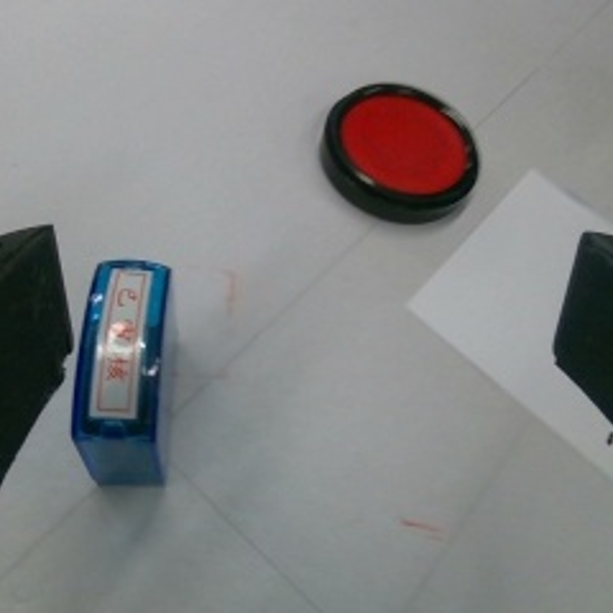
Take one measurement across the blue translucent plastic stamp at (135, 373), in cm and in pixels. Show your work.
True size: about 2.0 cm
Edge pixels: (78, 369), (167, 376)
Size in pixels = sqrt((167 - 78)^2 + (376 - 369)^2) = 89 px
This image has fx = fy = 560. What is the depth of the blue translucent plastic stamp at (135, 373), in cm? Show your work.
Depth = focal length * true size / size in pixels = 560 * 2.0 / 89 = 12.6 cm
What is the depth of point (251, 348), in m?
0.195
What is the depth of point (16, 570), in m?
0.153
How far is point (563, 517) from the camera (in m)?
0.183
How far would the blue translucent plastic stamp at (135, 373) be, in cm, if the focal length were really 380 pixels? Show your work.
Depth = focal length * true size / size in pixels = 380 * 2.0 / 89 = 8.5 cm
